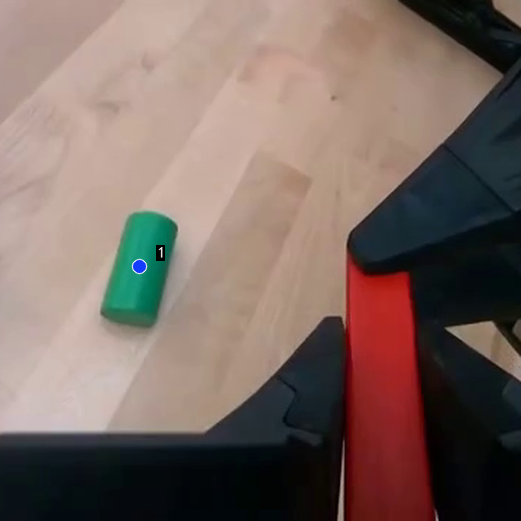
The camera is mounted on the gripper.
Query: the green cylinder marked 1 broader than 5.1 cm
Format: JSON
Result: {"estimate": false}
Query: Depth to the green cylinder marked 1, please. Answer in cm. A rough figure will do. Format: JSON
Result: {"estimate_cm": 26}
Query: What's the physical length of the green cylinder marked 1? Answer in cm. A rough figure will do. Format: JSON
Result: {"estimate_cm": 7}
